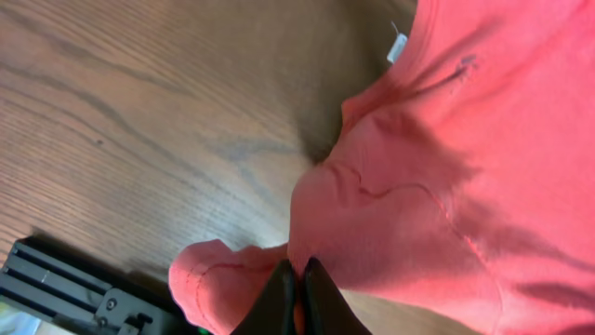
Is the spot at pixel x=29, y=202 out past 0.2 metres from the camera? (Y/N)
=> Y.
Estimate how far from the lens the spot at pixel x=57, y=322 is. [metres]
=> 0.295
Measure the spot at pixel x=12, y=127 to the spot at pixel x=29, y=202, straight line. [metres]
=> 0.080
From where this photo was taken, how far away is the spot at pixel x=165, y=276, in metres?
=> 0.318
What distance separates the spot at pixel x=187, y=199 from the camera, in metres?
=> 0.320
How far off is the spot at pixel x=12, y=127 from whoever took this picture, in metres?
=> 0.312
